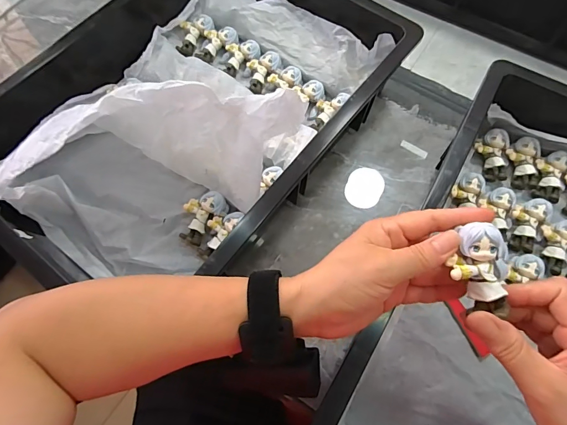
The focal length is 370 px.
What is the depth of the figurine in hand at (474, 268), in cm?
24.7
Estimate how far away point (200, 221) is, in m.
0.395
